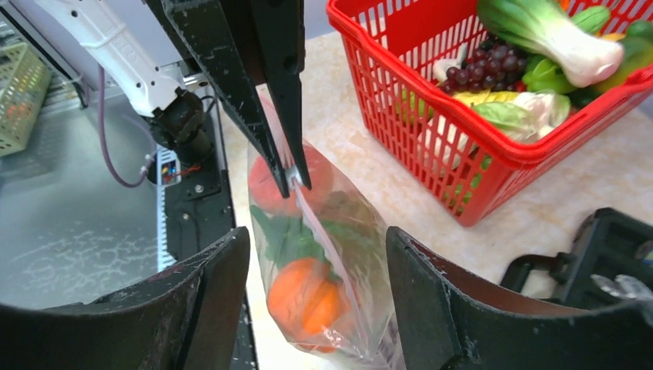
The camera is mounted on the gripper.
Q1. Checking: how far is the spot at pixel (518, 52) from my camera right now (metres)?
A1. 0.508 m

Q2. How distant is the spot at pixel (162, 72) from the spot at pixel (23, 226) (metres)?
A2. 0.411 m

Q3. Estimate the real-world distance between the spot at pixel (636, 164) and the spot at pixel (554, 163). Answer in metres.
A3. 0.155 m

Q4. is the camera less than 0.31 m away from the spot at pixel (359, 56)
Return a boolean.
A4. false

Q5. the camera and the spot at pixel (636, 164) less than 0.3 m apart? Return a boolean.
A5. false

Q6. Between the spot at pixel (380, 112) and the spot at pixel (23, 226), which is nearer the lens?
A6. the spot at pixel (380, 112)

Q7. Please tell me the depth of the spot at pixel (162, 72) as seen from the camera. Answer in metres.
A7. 0.485 m

